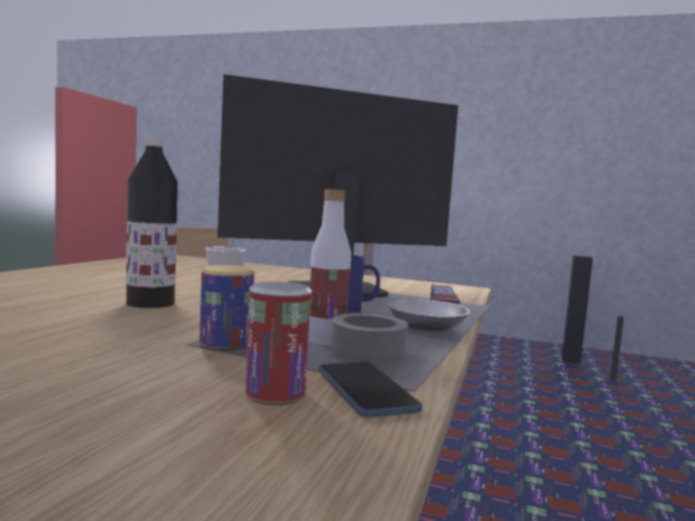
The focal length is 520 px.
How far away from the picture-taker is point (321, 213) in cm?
122.6

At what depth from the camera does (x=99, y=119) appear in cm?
192.5

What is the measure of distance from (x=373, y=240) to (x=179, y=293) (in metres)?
0.46

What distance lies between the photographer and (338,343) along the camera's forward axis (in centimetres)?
71.2

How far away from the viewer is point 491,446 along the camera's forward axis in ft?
7.49

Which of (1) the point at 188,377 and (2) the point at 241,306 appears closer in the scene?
(1) the point at 188,377

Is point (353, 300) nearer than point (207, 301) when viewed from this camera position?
No

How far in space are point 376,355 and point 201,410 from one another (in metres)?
0.25

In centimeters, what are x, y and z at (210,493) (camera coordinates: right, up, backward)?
(-10.0, -16.9, -38.0)

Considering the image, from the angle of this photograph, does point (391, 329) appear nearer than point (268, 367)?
No

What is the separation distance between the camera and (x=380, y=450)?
0.46 metres

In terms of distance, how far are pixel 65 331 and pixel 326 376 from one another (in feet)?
1.37

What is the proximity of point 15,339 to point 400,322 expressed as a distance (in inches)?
20.94

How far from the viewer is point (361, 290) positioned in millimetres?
1000

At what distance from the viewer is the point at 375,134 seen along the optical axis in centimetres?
124.1

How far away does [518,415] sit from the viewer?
2658 mm

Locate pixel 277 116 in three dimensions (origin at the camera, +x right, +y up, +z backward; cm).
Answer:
(-15.6, 32.1, -116.7)
